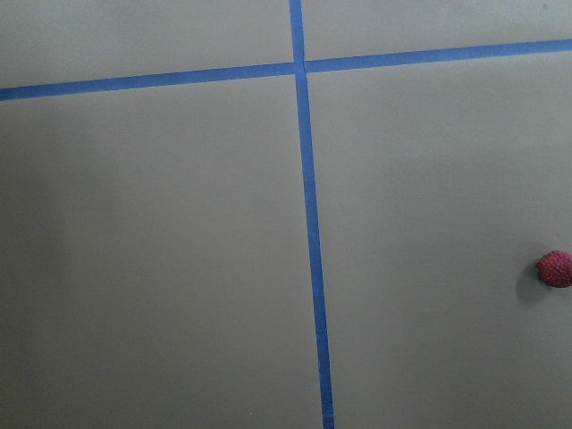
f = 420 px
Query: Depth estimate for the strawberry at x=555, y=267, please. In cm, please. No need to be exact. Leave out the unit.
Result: 33
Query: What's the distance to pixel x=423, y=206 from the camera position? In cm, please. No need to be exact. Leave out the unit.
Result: 35
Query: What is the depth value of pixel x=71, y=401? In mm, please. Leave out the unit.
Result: 364
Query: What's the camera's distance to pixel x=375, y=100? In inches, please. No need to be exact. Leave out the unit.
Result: 14
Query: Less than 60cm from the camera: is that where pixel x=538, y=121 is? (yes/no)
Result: Yes.
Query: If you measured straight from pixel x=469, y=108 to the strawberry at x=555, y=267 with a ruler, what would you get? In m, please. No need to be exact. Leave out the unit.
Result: 0.14
